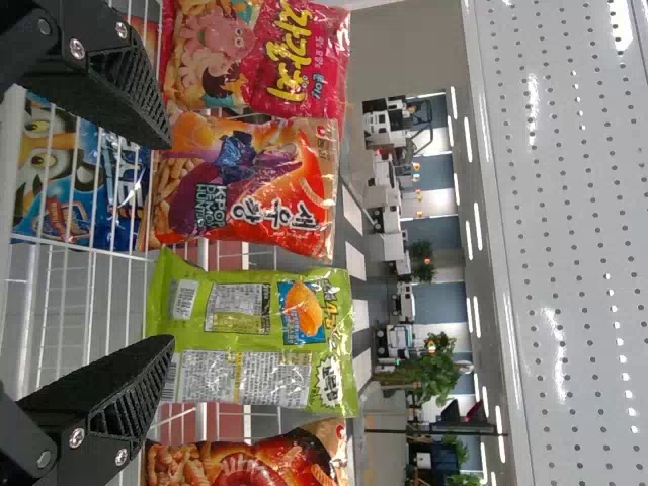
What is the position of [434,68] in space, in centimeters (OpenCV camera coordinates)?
(57.6, -93.8, 215.3)

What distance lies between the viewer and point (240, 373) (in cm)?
38.7

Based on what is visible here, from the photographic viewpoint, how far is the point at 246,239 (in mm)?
430

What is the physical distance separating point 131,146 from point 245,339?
0.259 m

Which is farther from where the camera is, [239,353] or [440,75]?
[440,75]

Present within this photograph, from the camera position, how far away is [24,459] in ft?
0.287

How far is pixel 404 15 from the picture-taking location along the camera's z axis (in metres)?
1.930

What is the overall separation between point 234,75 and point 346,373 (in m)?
0.359

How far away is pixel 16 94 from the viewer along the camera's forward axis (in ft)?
0.907

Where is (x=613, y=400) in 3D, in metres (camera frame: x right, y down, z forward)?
(0.268, 0.151, 0.372)

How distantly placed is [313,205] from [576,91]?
0.309 metres

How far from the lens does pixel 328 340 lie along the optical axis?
43.2 cm

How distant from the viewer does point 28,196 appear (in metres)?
0.433

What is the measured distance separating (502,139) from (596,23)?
16.4cm

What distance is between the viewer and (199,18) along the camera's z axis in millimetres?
439

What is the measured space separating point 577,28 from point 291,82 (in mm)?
324

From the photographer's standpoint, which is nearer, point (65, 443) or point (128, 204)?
point (65, 443)

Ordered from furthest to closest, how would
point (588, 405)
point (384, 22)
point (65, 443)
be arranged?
point (384, 22)
point (588, 405)
point (65, 443)

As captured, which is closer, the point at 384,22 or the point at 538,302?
the point at 538,302

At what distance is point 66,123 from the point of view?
1.442ft

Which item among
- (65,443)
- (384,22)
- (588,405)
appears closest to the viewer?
(65,443)

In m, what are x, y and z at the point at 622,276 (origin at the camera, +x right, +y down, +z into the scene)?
(0.285, 0.035, 0.383)

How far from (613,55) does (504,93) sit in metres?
0.116
